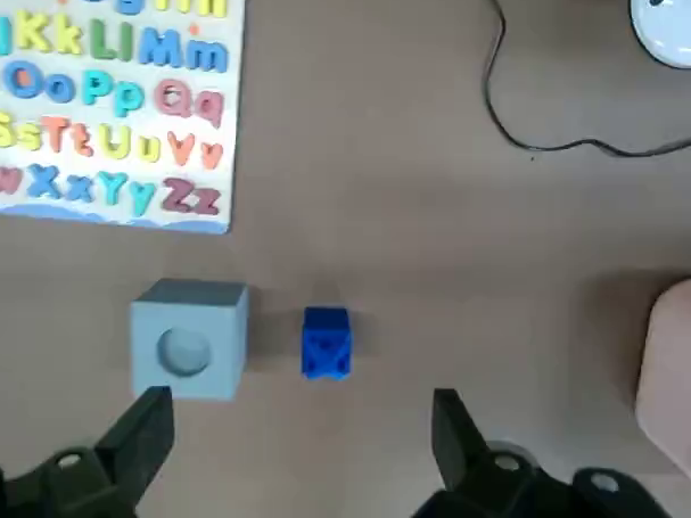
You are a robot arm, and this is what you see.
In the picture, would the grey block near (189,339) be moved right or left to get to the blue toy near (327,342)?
right
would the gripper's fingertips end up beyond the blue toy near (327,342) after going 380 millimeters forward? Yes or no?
yes
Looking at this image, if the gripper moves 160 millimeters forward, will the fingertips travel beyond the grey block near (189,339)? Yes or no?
no
